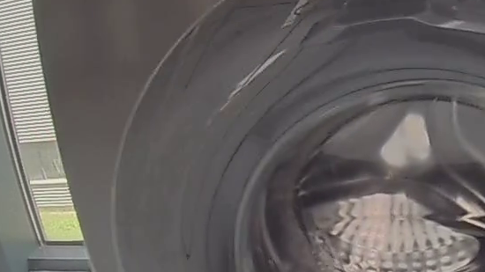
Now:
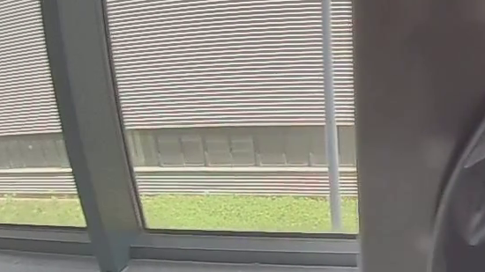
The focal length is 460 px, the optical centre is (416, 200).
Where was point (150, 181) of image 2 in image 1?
[50, 194]
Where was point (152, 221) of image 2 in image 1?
[52, 233]
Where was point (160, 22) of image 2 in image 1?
hidden
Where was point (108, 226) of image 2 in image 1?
[4, 240]
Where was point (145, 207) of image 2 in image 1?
[43, 220]
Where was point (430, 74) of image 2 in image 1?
[103, 90]
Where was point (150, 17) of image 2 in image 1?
[33, 33]
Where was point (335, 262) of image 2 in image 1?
hidden
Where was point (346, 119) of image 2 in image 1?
hidden
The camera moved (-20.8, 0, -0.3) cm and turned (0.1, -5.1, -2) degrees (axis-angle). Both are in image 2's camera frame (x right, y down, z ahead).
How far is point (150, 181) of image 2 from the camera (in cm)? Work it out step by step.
Same point in image 1: (50, 194)
Lens distortion: too large to triangulate
Depth ≈ 120.0 cm
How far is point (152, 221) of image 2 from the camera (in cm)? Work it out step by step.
Same point in image 1: (52, 233)
Lens distortion: too large to triangulate
Depth ≈ 125.5 cm
